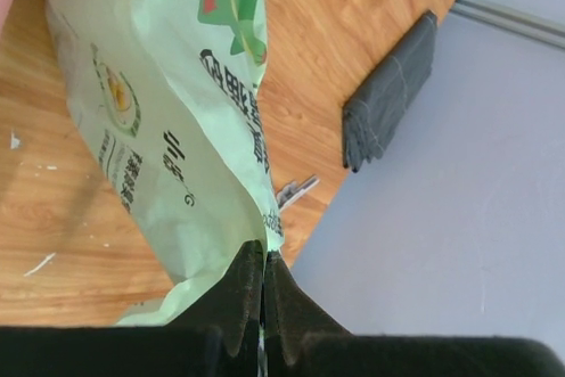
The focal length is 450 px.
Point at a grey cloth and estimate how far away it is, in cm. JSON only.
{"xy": [375, 111], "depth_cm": 74.3}
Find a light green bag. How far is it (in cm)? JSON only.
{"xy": [157, 3], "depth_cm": 16.7}
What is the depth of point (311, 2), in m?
0.523
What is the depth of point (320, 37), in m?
0.570
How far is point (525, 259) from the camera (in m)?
0.751
